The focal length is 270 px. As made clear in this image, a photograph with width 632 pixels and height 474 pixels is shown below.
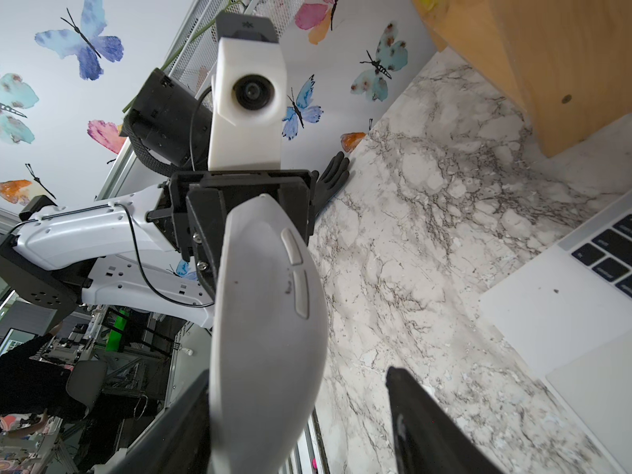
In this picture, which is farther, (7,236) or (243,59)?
(7,236)

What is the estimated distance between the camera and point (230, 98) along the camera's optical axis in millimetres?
119

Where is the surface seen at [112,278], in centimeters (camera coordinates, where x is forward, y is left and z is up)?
(35.4, 28.9, -5.4)

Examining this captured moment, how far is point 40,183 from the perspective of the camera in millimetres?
524

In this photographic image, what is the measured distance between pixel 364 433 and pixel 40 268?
0.439 meters

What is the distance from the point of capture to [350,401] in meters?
0.381

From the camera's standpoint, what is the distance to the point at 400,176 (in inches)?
19.23

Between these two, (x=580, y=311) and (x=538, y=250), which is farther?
(x=538, y=250)

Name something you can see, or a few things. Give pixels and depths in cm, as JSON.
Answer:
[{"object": "mouse", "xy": [268, 328], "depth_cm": 8.0}]

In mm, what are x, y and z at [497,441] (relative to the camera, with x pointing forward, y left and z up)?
(262, -168, -178)

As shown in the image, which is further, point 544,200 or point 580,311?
point 544,200

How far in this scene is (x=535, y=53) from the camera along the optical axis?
0.241 metres

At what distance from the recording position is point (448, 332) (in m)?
0.330

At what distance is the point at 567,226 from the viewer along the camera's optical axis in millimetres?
296

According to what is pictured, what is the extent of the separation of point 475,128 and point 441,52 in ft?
0.767

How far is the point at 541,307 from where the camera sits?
276 millimetres

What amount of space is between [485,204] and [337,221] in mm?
268

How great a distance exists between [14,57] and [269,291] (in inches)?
27.06
